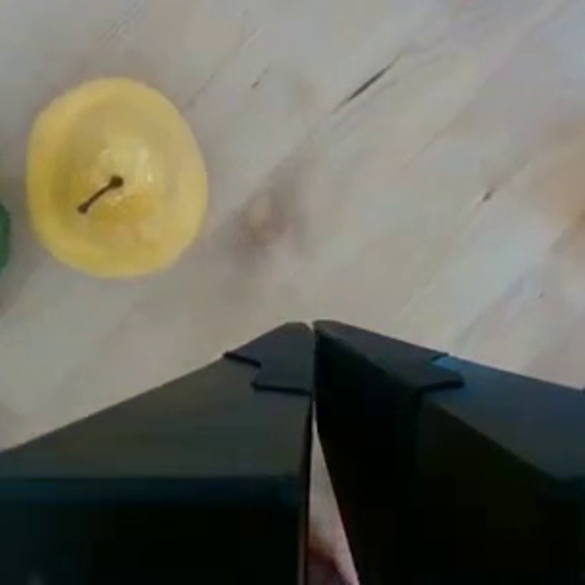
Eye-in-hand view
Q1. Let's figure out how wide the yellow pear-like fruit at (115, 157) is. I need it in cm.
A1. 6.9 centimeters.

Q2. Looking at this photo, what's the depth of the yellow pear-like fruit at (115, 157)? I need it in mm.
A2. 207 millimeters.

